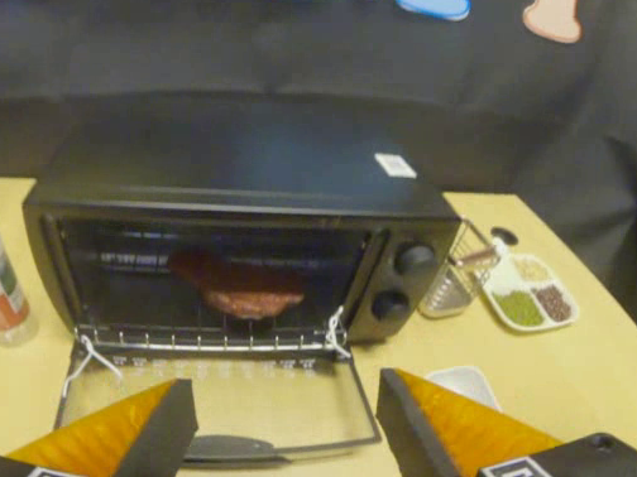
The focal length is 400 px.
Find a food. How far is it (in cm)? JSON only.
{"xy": [247, 290], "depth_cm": 36.5}
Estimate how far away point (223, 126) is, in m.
0.433
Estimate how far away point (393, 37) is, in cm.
57.6
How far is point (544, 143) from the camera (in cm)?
73.6
